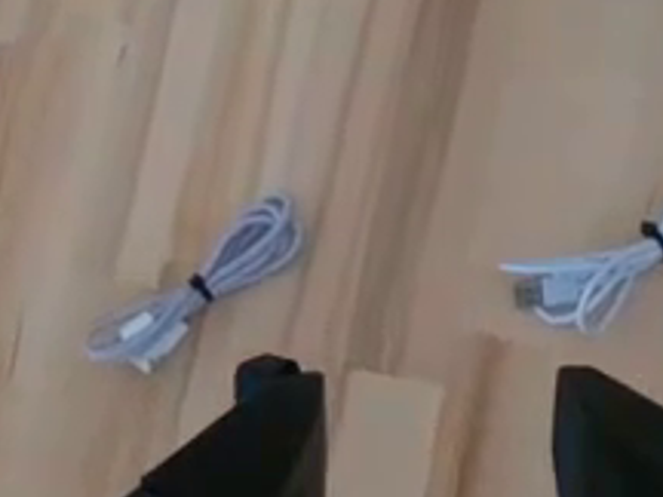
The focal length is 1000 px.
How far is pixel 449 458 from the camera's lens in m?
0.431

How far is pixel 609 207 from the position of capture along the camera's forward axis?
0.437m

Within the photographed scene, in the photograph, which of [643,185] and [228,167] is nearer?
[643,185]

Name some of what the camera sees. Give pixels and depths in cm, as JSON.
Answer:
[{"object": "white bundles", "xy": [197, 286], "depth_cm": 45.0}]

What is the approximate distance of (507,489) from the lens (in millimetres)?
424

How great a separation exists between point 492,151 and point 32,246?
8.83 inches

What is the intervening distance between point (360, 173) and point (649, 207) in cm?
13.1

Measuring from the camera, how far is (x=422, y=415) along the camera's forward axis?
0.436 m

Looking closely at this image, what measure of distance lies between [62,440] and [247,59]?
199 millimetres

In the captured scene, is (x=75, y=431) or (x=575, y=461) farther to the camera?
(x=75, y=431)

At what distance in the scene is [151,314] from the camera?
0.452 meters

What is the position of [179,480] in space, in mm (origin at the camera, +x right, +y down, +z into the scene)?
(-12, 18, 77)

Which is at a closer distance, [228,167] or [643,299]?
[643,299]

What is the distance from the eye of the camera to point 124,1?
49.8 centimetres

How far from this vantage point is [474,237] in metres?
0.446

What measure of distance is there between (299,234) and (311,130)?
0.051m

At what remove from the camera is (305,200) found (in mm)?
464

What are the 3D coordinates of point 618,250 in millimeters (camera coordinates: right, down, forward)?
(122, 1, 417)
